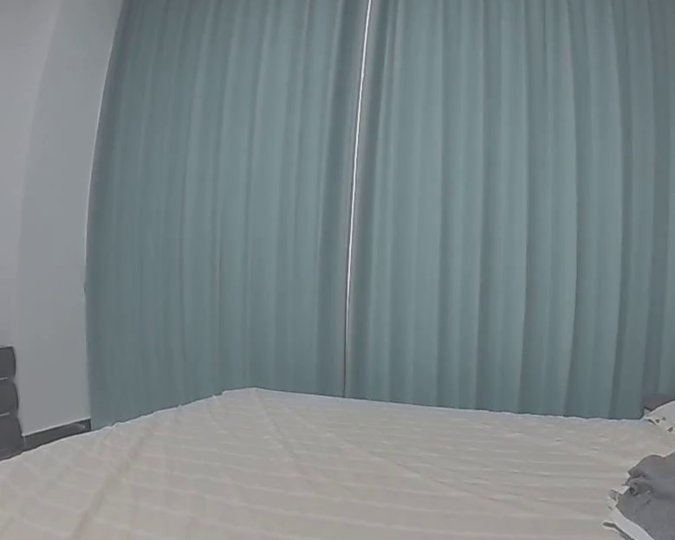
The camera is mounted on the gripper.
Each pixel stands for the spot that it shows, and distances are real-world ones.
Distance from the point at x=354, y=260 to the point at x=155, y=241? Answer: 1.13 m.
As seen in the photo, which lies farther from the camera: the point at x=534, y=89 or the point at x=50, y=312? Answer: The point at x=50, y=312.
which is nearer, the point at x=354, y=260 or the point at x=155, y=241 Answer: The point at x=354, y=260.
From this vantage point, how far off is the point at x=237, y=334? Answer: 2.23 m.
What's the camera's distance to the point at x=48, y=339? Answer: 2.30 m.
